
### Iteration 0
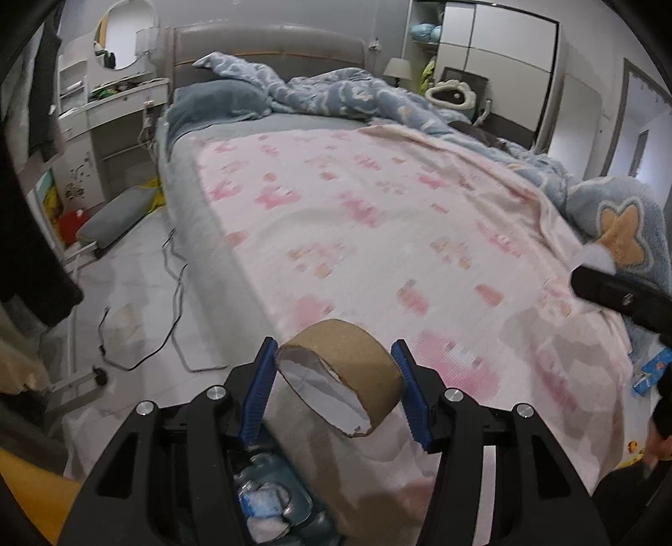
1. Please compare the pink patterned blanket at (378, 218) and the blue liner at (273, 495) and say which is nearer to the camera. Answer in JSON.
{"answer": "pink patterned blanket"}
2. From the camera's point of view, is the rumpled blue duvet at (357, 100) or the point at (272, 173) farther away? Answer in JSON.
{"answer": "rumpled blue duvet at (357, 100)"}
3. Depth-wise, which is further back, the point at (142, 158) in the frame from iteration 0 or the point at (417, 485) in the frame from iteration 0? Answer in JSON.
{"answer": "point at (142, 158) in the frame from iteration 0"}
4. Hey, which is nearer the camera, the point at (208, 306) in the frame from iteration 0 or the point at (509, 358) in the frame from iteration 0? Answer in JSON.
{"answer": "point at (509, 358) in the frame from iteration 0"}

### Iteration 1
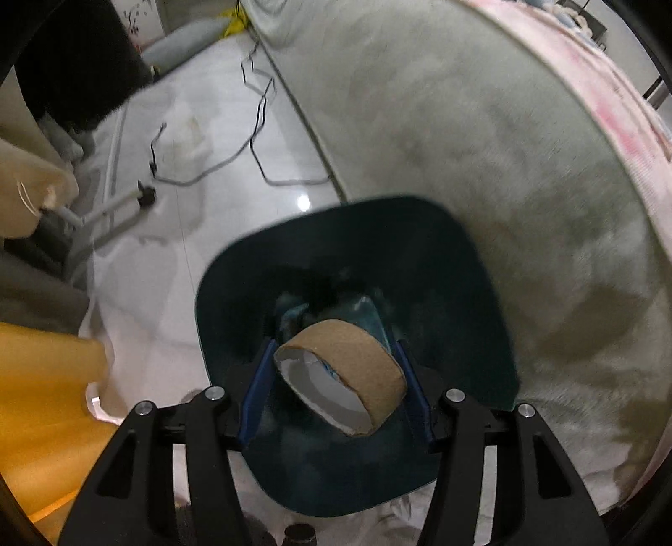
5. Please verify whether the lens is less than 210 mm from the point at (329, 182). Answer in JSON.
{"answer": false}
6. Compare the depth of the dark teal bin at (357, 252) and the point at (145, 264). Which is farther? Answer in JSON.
{"answer": "point at (145, 264)"}
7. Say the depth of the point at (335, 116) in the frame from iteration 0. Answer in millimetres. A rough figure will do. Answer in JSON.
{"answer_mm": 845}
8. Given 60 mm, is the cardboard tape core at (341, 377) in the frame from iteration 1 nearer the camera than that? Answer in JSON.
{"answer": false}
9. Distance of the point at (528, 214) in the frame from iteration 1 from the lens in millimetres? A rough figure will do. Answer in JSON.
{"answer_mm": 125}
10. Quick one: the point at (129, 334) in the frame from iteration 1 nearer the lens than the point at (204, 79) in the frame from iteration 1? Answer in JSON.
{"answer": true}
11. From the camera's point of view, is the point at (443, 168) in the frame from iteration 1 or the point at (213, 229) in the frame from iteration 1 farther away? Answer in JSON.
{"answer": "point at (213, 229) in the frame from iteration 1"}
